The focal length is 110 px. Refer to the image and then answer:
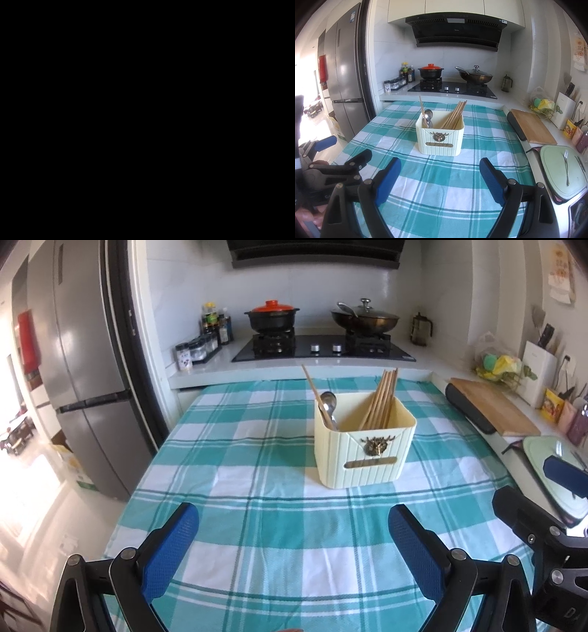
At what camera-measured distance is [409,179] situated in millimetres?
327

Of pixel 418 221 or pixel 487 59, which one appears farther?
pixel 487 59

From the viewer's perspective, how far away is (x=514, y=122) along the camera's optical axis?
526 millimetres

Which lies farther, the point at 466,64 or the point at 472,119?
the point at 466,64

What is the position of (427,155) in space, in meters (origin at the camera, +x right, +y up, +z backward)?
(-0.047, -0.109, -0.421)

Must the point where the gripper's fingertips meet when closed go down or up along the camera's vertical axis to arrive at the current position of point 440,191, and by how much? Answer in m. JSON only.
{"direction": "down", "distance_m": 0.156}

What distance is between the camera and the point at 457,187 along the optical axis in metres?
0.308

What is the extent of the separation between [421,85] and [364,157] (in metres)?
0.983

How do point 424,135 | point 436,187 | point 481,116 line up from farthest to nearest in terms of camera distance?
point 481,116, point 424,135, point 436,187

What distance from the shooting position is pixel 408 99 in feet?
2.756

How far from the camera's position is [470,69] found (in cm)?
90.2

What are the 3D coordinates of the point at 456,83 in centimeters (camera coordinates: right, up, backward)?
(18.0, 47.3, -115.3)

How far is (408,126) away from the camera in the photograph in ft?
1.900

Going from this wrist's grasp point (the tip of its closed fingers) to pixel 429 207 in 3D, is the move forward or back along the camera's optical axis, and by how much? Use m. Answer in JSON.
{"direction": "forward", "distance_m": 0.124}

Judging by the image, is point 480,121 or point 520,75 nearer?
point 480,121

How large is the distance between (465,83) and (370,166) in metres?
1.179

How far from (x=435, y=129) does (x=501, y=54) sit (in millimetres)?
1236

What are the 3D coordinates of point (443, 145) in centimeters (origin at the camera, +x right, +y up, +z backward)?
(1.3, -6.7, -38.8)

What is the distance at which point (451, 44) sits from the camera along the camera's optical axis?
0.944 meters

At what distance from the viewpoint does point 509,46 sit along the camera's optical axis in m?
0.855

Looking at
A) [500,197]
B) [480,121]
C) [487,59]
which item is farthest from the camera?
[487,59]

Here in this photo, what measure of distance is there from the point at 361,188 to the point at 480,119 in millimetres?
650

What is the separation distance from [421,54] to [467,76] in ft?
2.264

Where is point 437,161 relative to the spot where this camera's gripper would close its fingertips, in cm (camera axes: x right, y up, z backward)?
(-1.0, -8.8, -26.8)

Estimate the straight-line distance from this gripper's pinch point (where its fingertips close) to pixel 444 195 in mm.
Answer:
229

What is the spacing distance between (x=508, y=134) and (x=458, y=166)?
346 mm

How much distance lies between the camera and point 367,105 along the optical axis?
0.864m
